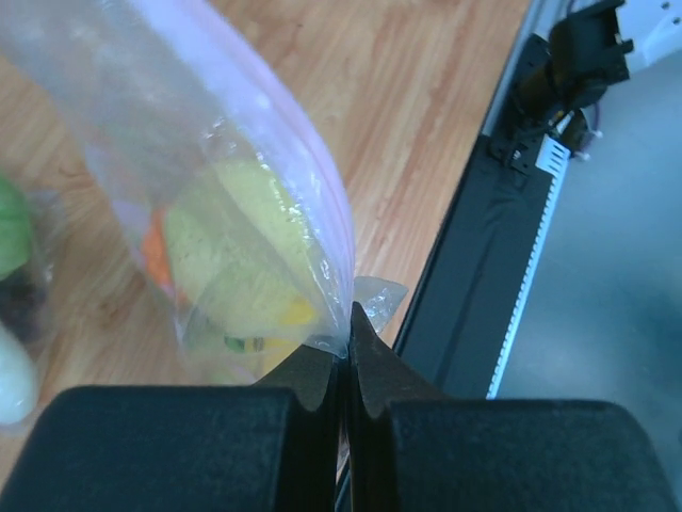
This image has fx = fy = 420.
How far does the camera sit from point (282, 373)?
3.4 in
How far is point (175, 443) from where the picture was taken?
1.2 in
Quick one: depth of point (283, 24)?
18.6 in
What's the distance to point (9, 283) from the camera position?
12.9 in
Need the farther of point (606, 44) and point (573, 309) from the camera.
Point (573, 309)
